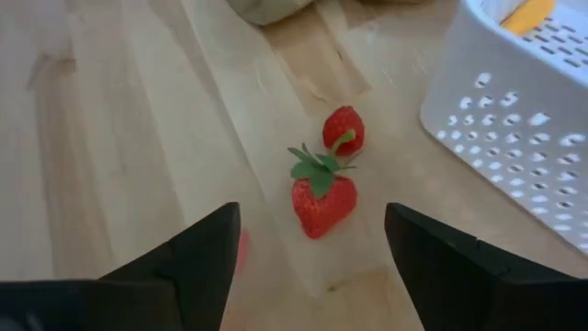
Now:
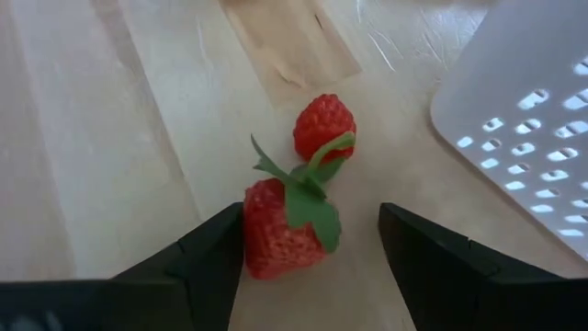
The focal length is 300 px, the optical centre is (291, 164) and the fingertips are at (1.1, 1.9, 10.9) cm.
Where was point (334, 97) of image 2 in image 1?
[350, 107]
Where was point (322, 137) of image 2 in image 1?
[341, 133]
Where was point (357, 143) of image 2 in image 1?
[368, 139]
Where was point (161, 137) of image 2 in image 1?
[234, 140]
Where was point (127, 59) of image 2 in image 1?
[209, 87]
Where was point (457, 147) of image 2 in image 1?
[438, 138]
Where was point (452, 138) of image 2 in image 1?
[434, 132]
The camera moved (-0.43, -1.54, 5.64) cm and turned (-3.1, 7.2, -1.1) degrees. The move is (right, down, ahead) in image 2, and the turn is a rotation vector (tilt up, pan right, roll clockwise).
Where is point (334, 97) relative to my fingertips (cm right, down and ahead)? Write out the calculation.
Match in image 1: (350, 107)
Lens distortion: small
With the camera's turn undone = (350, 107) rotated by (3.1, -7.2, 1.1) degrees = (313, 92)
Shift in x = 313 − 334 = -21 px
Pixels from centre = 313 − 291 = 22 px
Depth = (focal length × move right − pixels from centre × move ahead) ÷ shift = (300 × (-0.43) − 22 × 5.64) ÷ (-21) = (-129 − 124.08) ÷ (-21) = -253.08 ÷ (-21) = 12.1 cm
Right of the camera = (x − centre x) × depth ÷ focal length = (334 − 291) × 12.1 ÷ 300 = 1.7 cm
Down from the camera = (y − centre y) × depth ÷ focal length = (97 − 164) × 12.1 ÷ 300 = -2.7 cm
From the fingertips = (right, down, depth) − fingertips = (1.7, -2.7, 12.1) − (1.1, 1.9, 10.9) = (0.6, -4.6, 1.2) cm
Between the fingers? no
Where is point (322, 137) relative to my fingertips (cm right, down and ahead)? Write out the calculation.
Match in image 1: (341, 133)
Lens distortion: small
With the camera's turn undone = (341, 133) rotated by (3.1, -7.2, 1.1) degrees = (304, 118)
Shift in y = 118 − 137 = -19 px
Pixels from centre = 118 − 164 = -46 px
Depth = (focal length × move down − pixels from centre × move ahead) ÷ shift = (300 × (-1.54) − (-46) × 5.64) ÷ (-19) = (-462 − (-259.44)) ÷ (-19) = -202.56 ÷ (-19) = 10.7 cm
Right of the camera = (x − centre x) × depth ÷ focal length = (322 − 291) × 10.7 ÷ 300 = 1.1 cm
Down from the camera = (y − centre y) × depth ÷ focal length = (137 − 164) × 10.7 ÷ 300 = -1.0 cm
From the fingertips = (right, down, depth) − fingertips = (1.1, -1.0, 10.7) − (1.1, 1.9, 10.9) = (0.0, -2.9, -0.2) cm
Between the fingers? no
